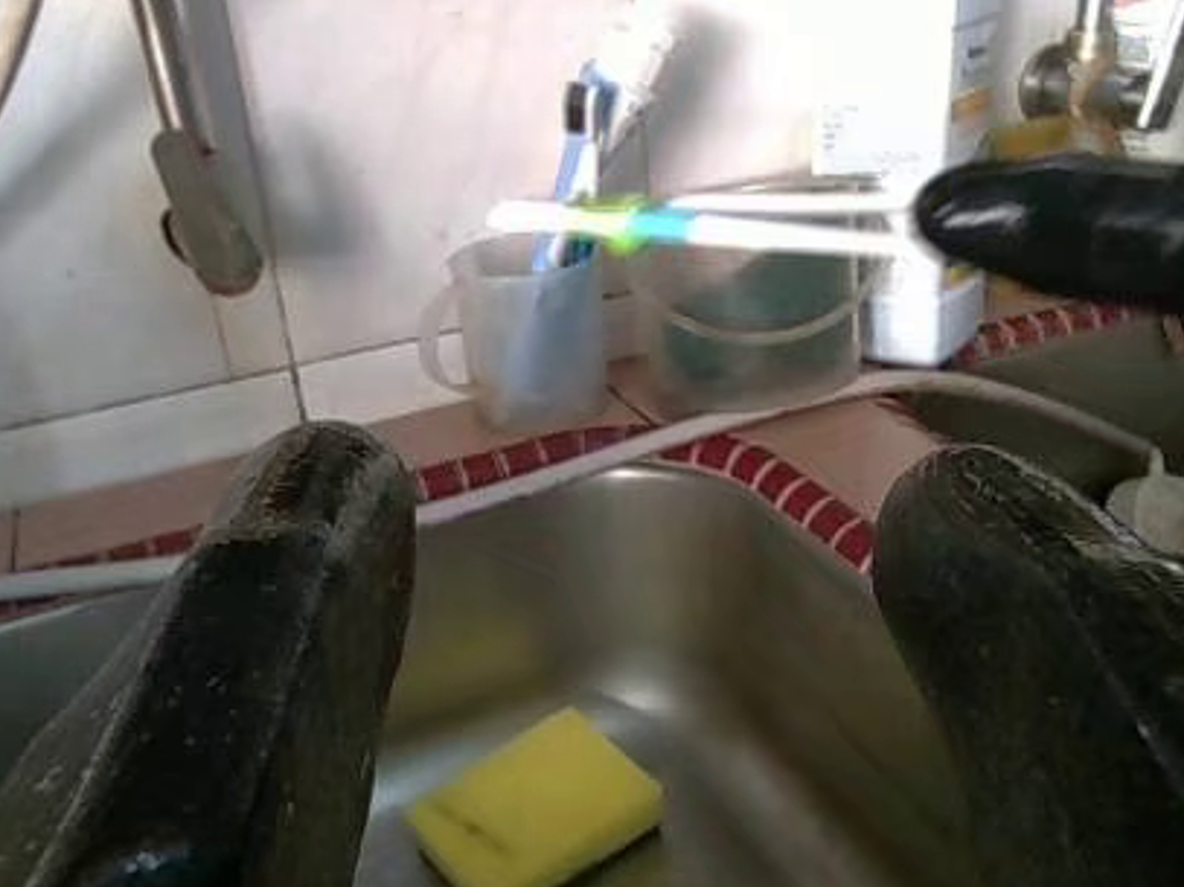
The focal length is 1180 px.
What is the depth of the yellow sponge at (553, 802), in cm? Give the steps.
True size: about 9.2 cm
Edge pixels: (444, 874), (625, 757)
Size in pixels = sqrt((625 - 444)^2 + (874 - 757)^2) = 216 px
Depth = focal length * true size / size in pixels = 1180 * 9.2 / 216 = 50.3 cm
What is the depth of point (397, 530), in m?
0.10
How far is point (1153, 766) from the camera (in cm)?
6.5
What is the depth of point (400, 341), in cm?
56.4
